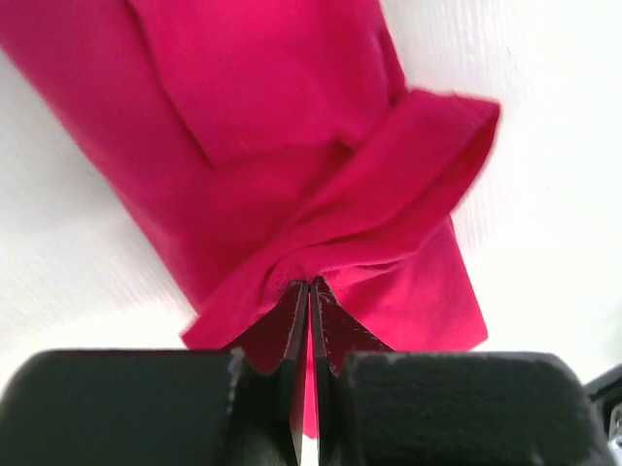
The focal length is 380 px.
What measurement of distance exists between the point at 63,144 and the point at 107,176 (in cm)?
2.7

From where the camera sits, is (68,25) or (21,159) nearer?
(68,25)

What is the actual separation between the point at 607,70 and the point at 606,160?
6.4 cm

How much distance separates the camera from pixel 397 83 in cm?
17.4

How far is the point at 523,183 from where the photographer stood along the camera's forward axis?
24.5cm

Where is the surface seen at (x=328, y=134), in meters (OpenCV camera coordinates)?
(0.009, -0.049, 0.169)

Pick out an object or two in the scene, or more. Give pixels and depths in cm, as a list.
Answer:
- pink tee [292,116]: 16.2 cm

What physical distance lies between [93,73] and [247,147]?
6.2 centimetres

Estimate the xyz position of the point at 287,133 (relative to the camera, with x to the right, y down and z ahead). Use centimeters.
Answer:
(-0.9, -4.8, 16.4)

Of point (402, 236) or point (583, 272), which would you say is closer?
point (402, 236)

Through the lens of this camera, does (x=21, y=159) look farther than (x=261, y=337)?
Yes

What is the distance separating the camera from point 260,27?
0.15m

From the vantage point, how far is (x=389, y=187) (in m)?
0.18

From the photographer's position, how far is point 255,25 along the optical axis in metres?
0.15

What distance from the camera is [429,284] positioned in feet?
0.75

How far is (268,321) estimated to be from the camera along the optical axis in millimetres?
96

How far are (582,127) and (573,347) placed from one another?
0.22m

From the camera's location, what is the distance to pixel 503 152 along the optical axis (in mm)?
230
